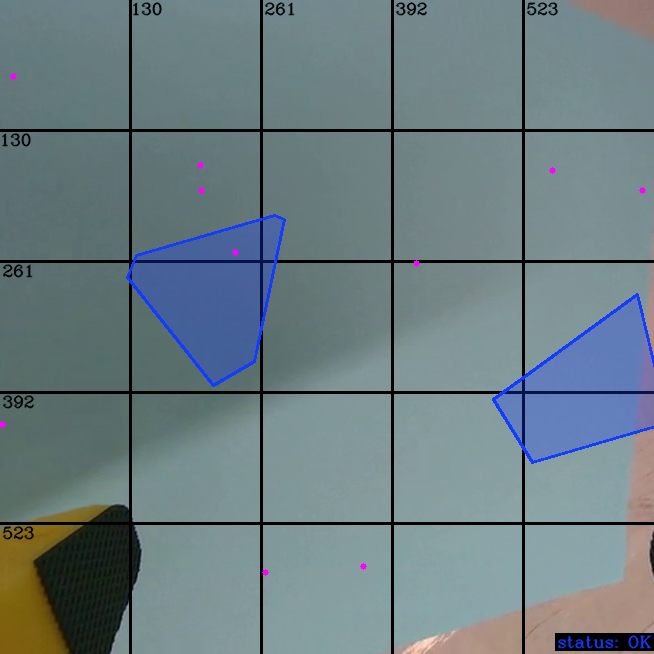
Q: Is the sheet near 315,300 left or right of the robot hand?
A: Left, as far as I can tell.
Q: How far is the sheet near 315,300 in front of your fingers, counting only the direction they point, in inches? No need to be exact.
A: Estimated 2 inches.
